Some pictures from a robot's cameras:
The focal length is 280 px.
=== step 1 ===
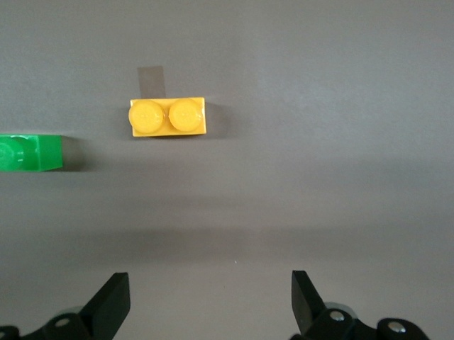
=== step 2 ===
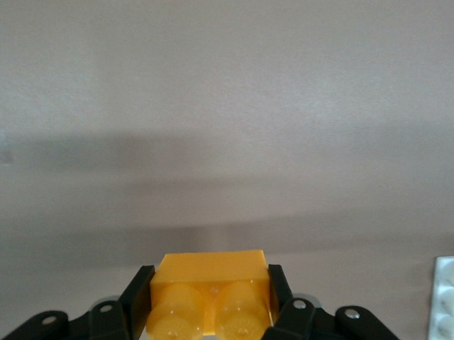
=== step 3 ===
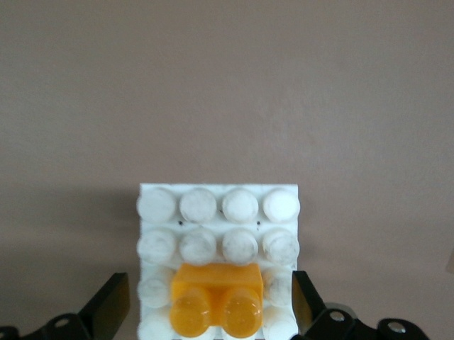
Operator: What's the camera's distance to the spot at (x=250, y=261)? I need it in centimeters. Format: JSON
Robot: {"value_cm": 20.9}
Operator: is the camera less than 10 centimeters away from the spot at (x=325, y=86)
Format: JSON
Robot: {"value": false}
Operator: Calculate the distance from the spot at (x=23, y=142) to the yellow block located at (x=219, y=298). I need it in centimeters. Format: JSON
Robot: {"value_cm": 19.8}
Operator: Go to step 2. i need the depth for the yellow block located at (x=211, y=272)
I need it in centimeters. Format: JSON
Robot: {"value_cm": 14.9}
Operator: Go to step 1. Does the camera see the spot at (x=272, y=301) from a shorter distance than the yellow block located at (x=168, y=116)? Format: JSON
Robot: {"value": false}
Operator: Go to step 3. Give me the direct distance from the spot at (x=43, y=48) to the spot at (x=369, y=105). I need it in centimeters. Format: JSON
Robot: {"value_cm": 27.1}
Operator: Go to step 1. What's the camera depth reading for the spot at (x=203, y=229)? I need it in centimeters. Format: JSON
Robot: {"value_cm": 28.4}
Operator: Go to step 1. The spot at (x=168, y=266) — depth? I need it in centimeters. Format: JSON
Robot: {"value_cm": 28.5}
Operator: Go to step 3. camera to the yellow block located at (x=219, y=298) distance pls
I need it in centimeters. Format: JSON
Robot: {"value_cm": 17.5}
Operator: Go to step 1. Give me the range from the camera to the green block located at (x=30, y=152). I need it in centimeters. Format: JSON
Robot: {"value_cm": 21.8}
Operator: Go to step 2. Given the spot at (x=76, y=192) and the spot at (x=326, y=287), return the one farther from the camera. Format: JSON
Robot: {"value": "spot at (x=326, y=287)"}
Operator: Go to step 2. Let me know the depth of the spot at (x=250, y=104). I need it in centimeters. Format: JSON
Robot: {"value_cm": 23.2}
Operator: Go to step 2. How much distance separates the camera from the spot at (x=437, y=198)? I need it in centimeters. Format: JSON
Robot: {"value_cm": 26.6}
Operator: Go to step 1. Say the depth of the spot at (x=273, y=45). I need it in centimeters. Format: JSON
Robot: {"value_cm": 26.7}
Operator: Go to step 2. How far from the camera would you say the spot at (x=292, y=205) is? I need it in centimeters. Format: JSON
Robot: {"value_cm": 25.1}
